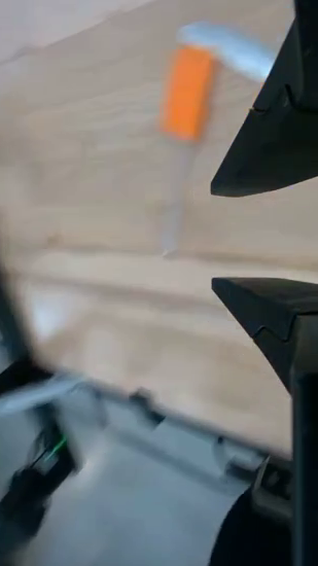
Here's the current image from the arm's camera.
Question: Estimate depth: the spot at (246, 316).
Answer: It's about 77 mm away.

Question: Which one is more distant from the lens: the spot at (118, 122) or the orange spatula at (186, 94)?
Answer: The spot at (118, 122), by depth.

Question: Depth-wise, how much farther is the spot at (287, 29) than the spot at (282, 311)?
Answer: 127 mm.

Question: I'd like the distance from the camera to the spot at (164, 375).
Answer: The camera is 418 mm from the spot at (164, 375).

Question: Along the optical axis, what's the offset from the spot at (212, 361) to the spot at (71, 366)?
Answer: About 186 mm further away.

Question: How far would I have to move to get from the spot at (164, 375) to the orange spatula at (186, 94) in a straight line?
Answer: I get 312 mm.

